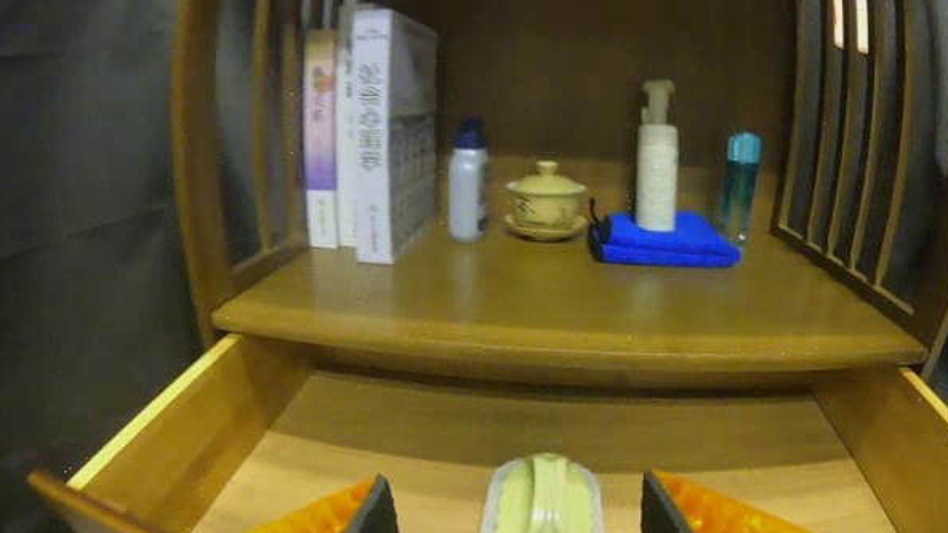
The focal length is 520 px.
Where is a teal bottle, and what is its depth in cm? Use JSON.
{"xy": [743, 181], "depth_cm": 51.8}
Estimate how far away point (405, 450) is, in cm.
36.5
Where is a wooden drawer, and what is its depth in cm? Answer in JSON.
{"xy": [194, 434], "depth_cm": 27.3}
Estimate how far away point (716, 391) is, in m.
0.456
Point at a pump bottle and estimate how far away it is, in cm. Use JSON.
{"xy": [655, 159], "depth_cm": 53.5}
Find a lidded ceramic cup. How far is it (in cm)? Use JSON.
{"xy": [546, 202], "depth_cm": 51.8}
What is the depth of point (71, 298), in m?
0.634
